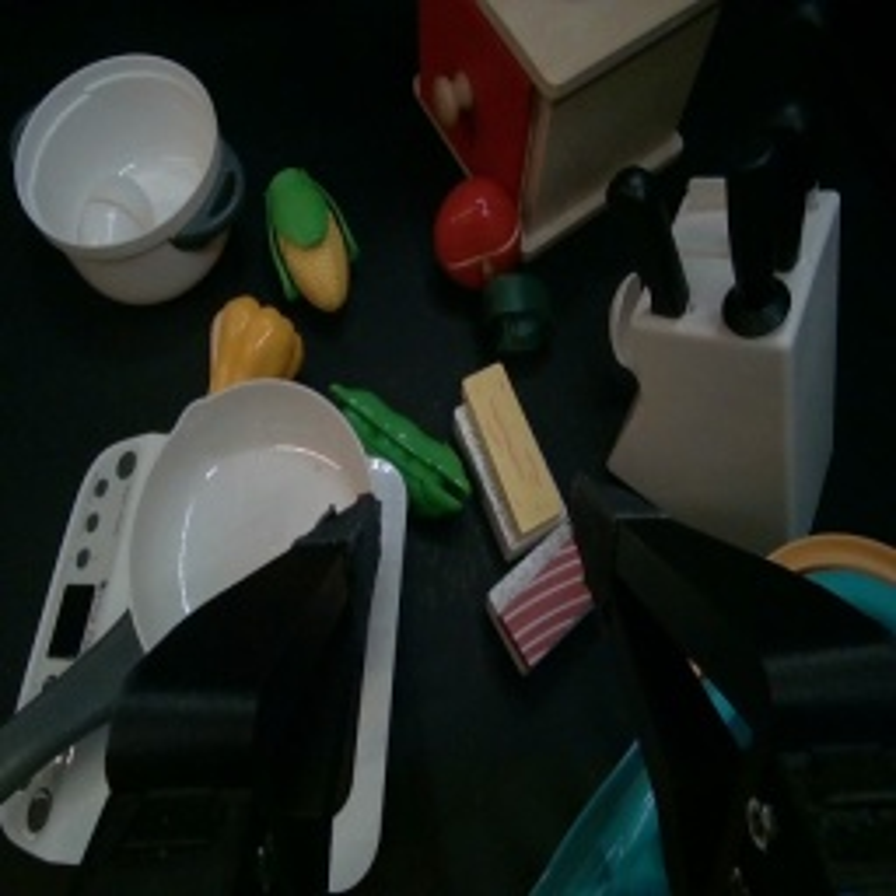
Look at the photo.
The red tomato at <474, 229> width? Use m.
0.049

How far away does the red tomato at <474, 229> sit from the point where this was shot? Use m.
0.331

how far between the white pan at <239, 509> and the layered cake slice at <526, 491>
Use m.
0.145

Depth check: which is nearer the camera, the white round dish at <124, 159> or the layered cake slice at <526, 491>?
layered cake slice

